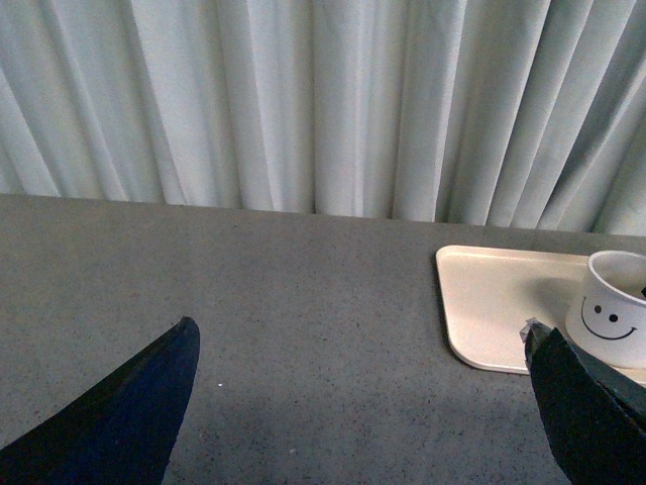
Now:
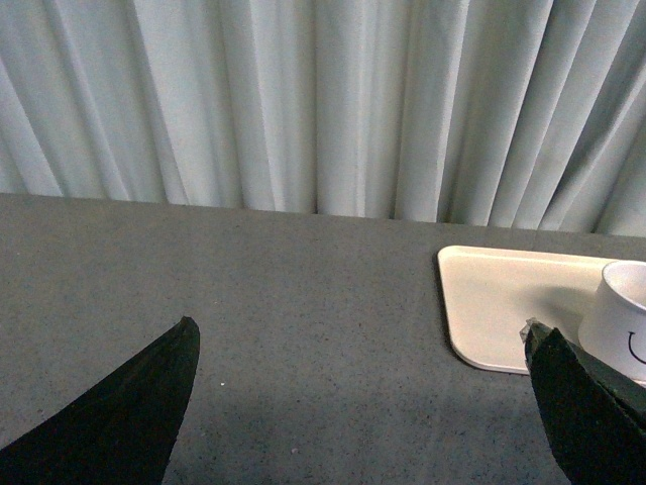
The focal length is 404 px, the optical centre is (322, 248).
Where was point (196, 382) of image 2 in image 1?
[193, 383]
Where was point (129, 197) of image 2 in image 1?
[127, 198]
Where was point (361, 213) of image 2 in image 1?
[360, 213]
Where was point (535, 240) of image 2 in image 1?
[533, 240]
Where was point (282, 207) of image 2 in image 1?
[280, 207]
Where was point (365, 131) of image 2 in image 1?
[363, 131]
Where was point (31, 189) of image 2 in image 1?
[29, 190]
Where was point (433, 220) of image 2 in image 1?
[431, 220]
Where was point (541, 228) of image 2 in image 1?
[539, 228]
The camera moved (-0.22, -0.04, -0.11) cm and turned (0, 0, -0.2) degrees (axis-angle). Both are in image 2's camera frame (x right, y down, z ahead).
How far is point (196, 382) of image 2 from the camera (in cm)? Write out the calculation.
Match in image 1: (193, 383)
Lens distortion: small
Without the rotation = (193, 383) rotated by (0, 0, 0.2) degrees = (193, 383)
Disparity in x = 193 − 196 = -3 px, too small to triangulate
Depth ≈ 38.1 cm
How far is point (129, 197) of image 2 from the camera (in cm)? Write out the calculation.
Match in image 1: (127, 198)
Lens distortion: small
Without the rotation = (127, 198) rotated by (0, 0, 0.2) degrees = (127, 197)
Disparity in x = 127 − 129 = -2 px, too small to triangulate
Depth ≈ 73.8 cm
